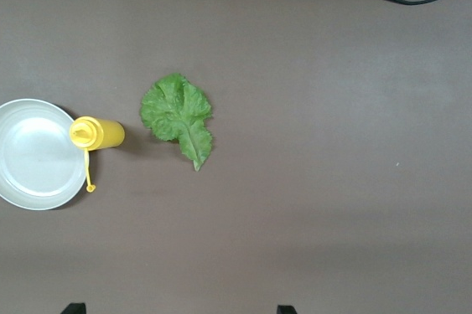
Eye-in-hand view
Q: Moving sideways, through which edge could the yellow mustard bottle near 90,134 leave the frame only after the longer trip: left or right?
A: Right.
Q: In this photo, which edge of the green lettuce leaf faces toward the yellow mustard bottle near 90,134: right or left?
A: Left.
